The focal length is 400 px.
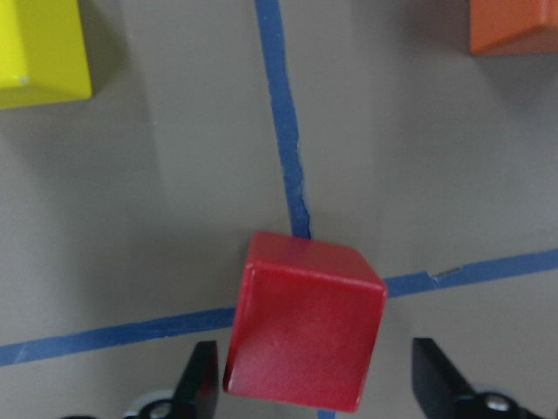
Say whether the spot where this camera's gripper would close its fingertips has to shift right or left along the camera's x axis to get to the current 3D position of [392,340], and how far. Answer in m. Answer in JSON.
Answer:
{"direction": "right", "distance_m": 0.041}

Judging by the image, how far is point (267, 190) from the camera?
0.180 meters

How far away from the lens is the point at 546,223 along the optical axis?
7.35 inches

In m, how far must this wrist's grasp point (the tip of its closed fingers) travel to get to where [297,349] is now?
0.023

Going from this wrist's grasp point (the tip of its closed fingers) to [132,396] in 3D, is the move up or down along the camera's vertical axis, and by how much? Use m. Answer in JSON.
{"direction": "down", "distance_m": 0.032}

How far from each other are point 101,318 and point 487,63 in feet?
0.679

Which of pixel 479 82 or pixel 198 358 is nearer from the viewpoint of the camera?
pixel 198 358

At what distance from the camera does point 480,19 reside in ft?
0.528

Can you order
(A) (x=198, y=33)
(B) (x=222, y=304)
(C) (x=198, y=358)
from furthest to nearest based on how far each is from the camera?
(B) (x=222, y=304) → (A) (x=198, y=33) → (C) (x=198, y=358)

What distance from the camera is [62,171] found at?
175 millimetres

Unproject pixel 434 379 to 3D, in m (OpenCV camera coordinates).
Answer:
(0.048, 0.054, 0.127)

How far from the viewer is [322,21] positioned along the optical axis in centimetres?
16.8

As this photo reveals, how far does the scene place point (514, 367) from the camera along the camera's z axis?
199 millimetres

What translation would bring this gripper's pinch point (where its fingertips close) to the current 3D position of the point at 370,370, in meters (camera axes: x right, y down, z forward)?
(0.031, 0.020, 0.036)

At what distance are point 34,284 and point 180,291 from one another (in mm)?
67

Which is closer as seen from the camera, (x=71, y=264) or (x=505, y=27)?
(x=505, y=27)

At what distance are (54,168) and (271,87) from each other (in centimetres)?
10.1

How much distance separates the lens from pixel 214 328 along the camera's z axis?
19.0 cm

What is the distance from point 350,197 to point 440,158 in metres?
0.044

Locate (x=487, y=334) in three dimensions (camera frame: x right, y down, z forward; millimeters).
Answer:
(99, 61, 195)

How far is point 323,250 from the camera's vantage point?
0.560ft

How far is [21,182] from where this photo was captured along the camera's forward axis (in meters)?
0.176

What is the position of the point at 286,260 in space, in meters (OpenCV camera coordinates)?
(0.001, 0.019, 0.144)

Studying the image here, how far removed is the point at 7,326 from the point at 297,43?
0.603 feet

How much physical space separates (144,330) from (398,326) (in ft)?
0.394

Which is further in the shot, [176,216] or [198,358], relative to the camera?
[176,216]

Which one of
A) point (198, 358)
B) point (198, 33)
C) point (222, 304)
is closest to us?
point (198, 358)
